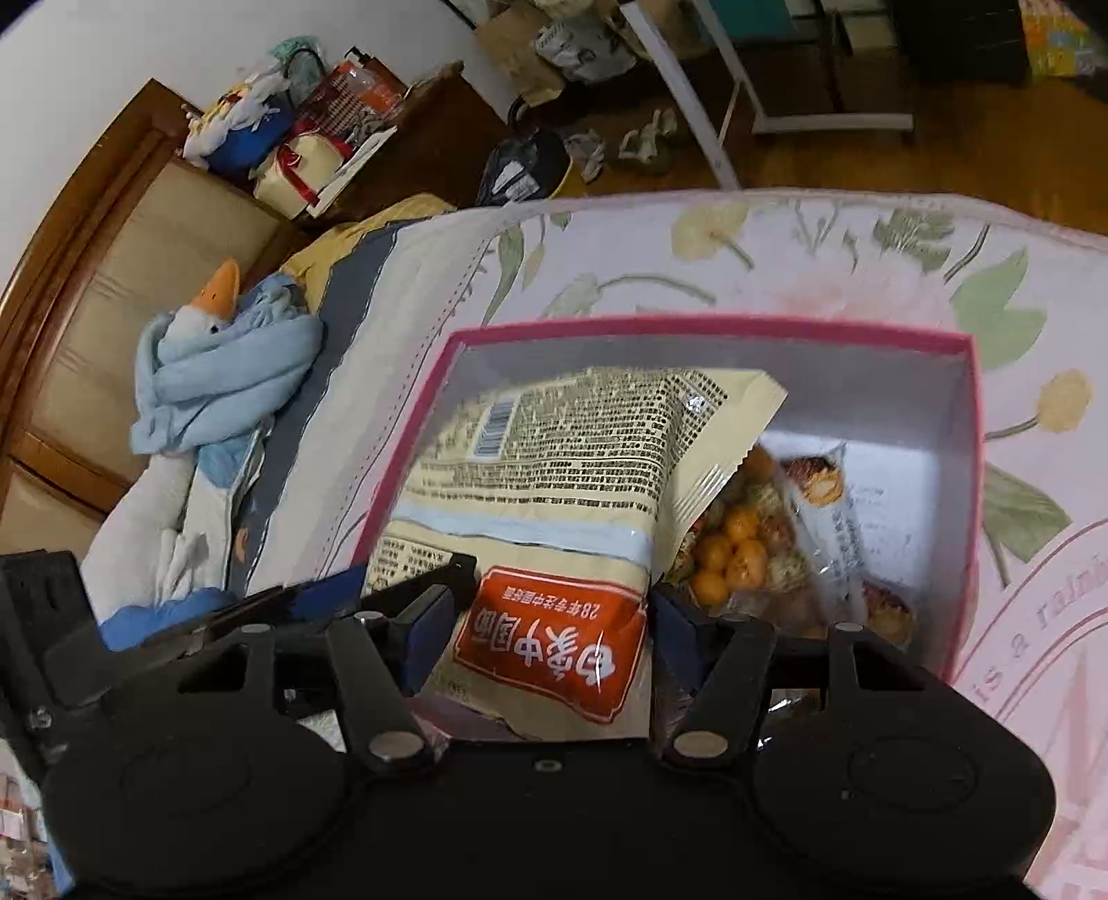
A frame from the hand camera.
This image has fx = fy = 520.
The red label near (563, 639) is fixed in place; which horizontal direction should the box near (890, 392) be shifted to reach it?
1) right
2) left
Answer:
2)
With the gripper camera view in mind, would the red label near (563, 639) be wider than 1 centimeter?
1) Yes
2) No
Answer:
1)
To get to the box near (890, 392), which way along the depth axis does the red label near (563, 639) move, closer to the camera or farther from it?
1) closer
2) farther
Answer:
2)
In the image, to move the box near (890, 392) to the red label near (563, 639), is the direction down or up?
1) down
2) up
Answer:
1)
